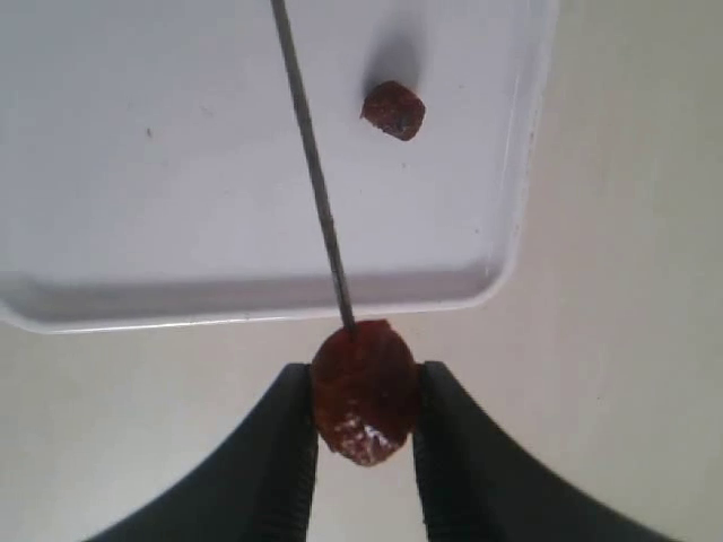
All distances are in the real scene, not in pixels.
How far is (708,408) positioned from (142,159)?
41.1cm

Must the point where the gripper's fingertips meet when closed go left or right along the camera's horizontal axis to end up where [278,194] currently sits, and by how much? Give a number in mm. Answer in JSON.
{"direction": "left", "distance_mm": 41}

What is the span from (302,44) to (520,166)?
0.127 m

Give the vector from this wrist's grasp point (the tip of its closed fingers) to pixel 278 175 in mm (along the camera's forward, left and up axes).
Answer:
(147, 40, 69)

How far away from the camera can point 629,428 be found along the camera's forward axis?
391 millimetres

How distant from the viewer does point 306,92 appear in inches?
10.08

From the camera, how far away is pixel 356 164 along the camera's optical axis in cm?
27.4

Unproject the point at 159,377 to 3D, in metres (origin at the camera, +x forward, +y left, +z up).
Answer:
(0.289, 0.103, -0.066)

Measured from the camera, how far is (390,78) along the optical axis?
264 mm

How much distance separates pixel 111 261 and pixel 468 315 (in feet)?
0.631

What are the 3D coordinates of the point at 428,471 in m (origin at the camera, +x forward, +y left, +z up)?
(0.101, -0.013, -0.040)

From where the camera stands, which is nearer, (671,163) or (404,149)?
(404,149)

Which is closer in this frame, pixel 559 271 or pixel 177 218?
pixel 177 218

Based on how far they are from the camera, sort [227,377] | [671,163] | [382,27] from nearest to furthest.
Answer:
1. [382,27]
2. [227,377]
3. [671,163]

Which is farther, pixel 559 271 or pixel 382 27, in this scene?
pixel 559 271

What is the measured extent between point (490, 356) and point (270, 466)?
0.913 feet

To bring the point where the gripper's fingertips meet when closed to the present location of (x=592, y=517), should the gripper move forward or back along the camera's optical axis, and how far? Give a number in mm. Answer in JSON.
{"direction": "back", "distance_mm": 56}

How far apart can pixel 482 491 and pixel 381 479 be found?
30.2 centimetres

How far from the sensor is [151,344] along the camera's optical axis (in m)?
0.282

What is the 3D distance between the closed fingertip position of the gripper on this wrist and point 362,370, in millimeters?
13

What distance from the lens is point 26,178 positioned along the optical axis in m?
0.241

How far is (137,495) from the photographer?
31.0 cm

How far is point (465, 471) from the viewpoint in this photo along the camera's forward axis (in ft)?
0.250

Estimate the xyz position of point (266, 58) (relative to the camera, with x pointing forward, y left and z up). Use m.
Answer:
(0.247, 0.041, 0.084)

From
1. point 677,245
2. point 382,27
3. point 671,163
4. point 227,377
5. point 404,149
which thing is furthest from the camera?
point 677,245

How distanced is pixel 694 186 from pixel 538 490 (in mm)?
320

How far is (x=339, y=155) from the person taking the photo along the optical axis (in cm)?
27.1
